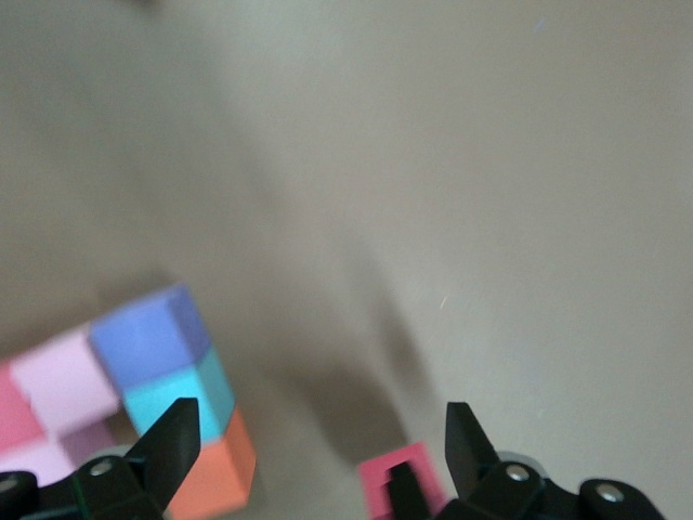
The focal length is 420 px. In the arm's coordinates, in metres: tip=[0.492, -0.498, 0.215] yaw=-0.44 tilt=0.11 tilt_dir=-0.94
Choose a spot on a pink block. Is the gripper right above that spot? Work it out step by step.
Pink block: at (61, 378)
Where the gripper would land: (315, 299)
Offset right in the image ≈ -0.196 m
Offset up in the image ≈ -0.042 m
Image right, in the arm's axes = (cos(yaw), sin(yaw)) = (cos(-0.44), sin(-0.44)) = (0.905, -0.426)
Image up, in the arm's axes = (-sin(yaw), cos(yaw)) = (0.426, 0.905)
Move = offset right · image right + offset up · image up = -0.196 · (0.905, -0.426) + (-0.042) · (0.426, 0.905) = (-0.195, 0.045) m
Target = tip + move = (0.492, -0.498) + (-0.195, 0.045) = (0.297, -0.453) m
Distance to move = √((-0.195)² + 0.045²) = 0.200 m
Lined up (within 0.02 m)? 0.200 ≥ 0.02, so no
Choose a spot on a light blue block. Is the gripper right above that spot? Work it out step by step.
Light blue block: at (203, 381)
Where the gripper would land: (315, 299)
Offset right in the image ≈ -0.092 m
Offset up in the image ≈ -0.053 m
Image right, in the arm's axes = (cos(yaw), sin(yaw)) = (cos(-0.44), sin(-0.44)) = (0.905, -0.426)
Image up, in the arm's axes = (-sin(yaw), cos(yaw)) = (0.426, 0.905)
Move = offset right · image right + offset up · image up = -0.092 · (0.905, -0.426) + (-0.053) · (0.426, 0.905) = (-0.106, -0.009) m
Target = tip + move = (0.492, -0.498) + (-0.106, -0.009) = (0.386, -0.507) m
Distance to move = √((-0.106)² + (-0.009)²) = 0.106 m
Lined up (within 0.02 m)? 0.106 ≥ 0.02, so no
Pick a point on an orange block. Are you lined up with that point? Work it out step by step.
Orange block: at (214, 488)
Where the gripper would land: (315, 299)
Offset right in the image ≈ -0.086 m
Offset up in the image ≈ -0.141 m
Image right, in the arm's axes = (cos(yaw), sin(yaw)) = (cos(-0.44), sin(-0.44)) = (0.905, -0.426)
Image up, in the arm's axes = (-sin(yaw), cos(yaw)) = (0.426, 0.905)
Move = offset right · image right + offset up · image up = -0.086 · (0.905, -0.426) + (-0.141) · (0.426, 0.905) = (-0.138, -0.091) m
Target = tip + move = (0.492, -0.498) + (-0.138, -0.091) = (0.354, -0.589) m
Distance to move = √((-0.138)² + (-0.091)²) = 0.165 m
Lined up (within 0.02 m)? 0.165 ≥ 0.02, so no
